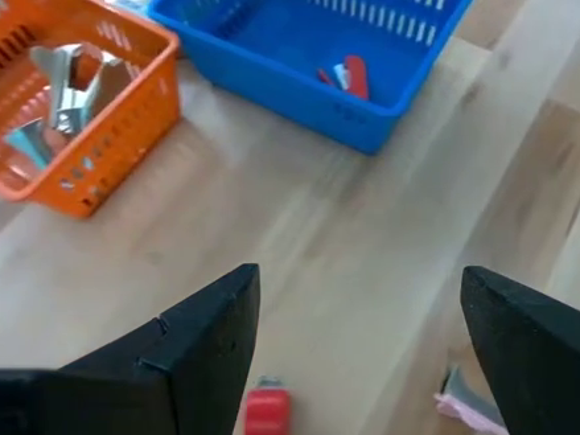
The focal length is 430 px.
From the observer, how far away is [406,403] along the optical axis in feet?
0.64

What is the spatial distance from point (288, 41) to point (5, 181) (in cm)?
18.9

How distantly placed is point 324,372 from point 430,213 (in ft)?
0.34

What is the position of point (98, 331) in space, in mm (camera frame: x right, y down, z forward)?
(-98, 59, 228)

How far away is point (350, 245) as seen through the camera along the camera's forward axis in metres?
0.23

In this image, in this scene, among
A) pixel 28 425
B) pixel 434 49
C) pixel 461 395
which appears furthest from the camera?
pixel 434 49

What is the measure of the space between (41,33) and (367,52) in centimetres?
22.7

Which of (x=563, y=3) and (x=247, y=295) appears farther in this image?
(x=563, y=3)

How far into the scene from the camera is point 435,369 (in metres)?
0.20

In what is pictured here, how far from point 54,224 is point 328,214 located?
15.9 cm

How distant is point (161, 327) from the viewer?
0.07 meters

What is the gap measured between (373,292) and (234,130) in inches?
5.23

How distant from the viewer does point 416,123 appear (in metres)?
0.26

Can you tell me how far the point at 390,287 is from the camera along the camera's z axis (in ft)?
0.72

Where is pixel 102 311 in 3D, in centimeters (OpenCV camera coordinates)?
(-9.8, 4.9, 23.2)

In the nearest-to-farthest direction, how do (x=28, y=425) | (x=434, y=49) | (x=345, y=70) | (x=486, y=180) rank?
(x=28, y=425)
(x=434, y=49)
(x=486, y=180)
(x=345, y=70)

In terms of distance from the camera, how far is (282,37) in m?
0.30

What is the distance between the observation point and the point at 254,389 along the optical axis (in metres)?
0.21

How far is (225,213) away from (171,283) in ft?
0.16

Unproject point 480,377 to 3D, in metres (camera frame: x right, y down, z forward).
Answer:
(0.091, 0.076, 0.196)

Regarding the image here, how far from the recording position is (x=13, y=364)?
0.739 ft

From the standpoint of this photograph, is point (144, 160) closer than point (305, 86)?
No

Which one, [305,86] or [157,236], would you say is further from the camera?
[157,236]
